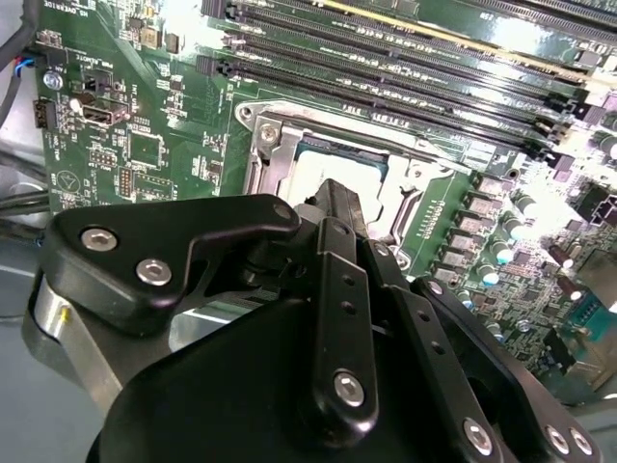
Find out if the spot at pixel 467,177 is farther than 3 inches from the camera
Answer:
Yes
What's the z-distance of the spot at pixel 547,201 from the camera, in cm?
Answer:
18.3 centimeters
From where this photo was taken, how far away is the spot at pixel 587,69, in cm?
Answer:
15.3 centimeters
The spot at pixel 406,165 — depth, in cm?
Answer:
17.4 centimeters
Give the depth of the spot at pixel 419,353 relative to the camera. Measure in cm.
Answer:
8.2 centimeters
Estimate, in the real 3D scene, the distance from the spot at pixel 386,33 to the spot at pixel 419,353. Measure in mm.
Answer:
125 millimeters
